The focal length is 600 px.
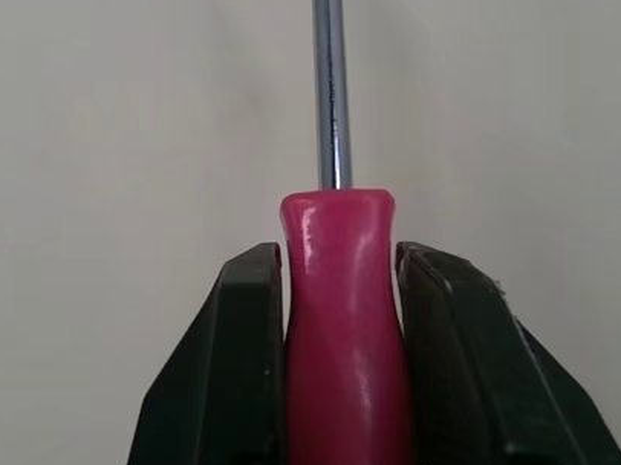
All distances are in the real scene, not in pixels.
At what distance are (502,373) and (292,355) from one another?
0.029 metres

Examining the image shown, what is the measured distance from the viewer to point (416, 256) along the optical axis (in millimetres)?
90

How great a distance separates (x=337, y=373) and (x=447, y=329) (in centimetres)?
1.6

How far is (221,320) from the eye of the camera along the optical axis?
0.232ft

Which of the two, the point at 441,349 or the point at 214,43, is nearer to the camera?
the point at 441,349

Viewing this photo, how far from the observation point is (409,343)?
0.284 ft

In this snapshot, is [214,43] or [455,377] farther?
[214,43]

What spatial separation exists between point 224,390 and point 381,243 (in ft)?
0.118

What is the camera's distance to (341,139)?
10.3 cm

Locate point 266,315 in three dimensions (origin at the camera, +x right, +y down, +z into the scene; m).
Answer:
(-0.005, 0.010, 0.072)

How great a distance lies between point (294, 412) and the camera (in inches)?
3.11

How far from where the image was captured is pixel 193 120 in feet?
0.595

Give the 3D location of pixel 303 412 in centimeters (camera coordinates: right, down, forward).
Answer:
(-0.1, 2.3, 7.8)

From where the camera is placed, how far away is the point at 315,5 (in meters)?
0.102

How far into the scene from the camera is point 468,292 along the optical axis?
0.246ft

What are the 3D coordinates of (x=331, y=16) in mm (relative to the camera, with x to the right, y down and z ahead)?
(3, -37, 101)

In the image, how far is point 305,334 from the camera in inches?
3.26

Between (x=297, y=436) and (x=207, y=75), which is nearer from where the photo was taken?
(x=297, y=436)

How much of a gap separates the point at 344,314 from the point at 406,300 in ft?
0.039
